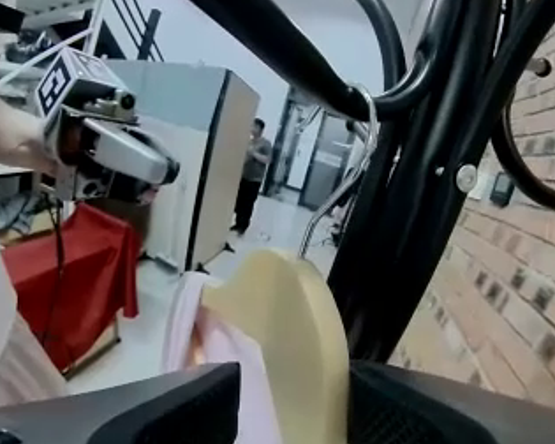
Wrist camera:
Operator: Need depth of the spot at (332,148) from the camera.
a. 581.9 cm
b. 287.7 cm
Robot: a
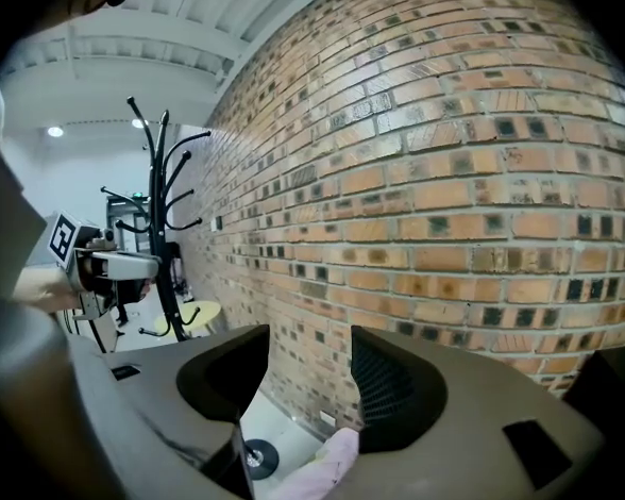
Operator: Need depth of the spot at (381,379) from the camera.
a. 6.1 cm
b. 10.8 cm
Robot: a
